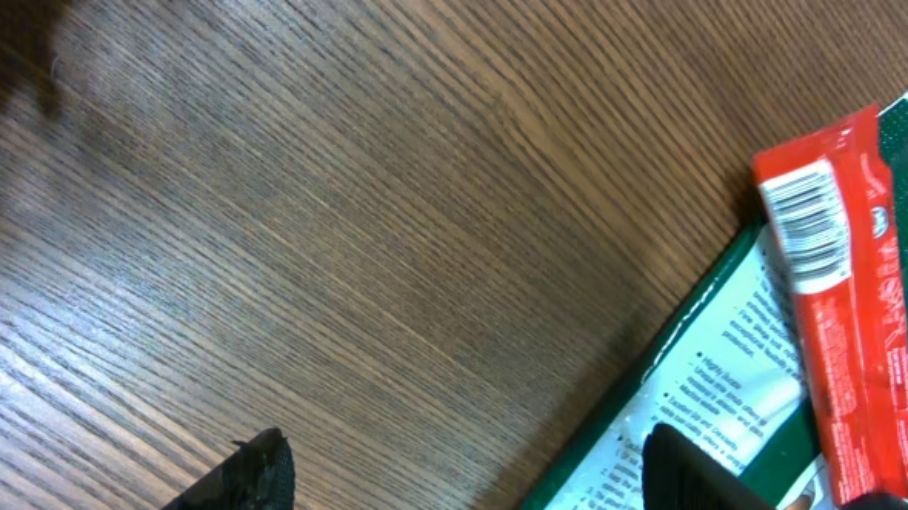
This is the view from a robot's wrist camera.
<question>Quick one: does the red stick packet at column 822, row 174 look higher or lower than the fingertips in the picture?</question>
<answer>In the picture, the red stick packet at column 822, row 174 appears higher than the fingertips.</answer>
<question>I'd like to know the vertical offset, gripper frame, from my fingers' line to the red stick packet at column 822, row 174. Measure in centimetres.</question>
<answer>Shift 4.1 cm up to line up.</answer>
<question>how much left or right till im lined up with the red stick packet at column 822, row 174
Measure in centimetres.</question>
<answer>8.7 cm to the right or so.</answer>
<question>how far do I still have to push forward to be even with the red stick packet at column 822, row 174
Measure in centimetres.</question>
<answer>5.4 cm in the pointing direction.</answer>
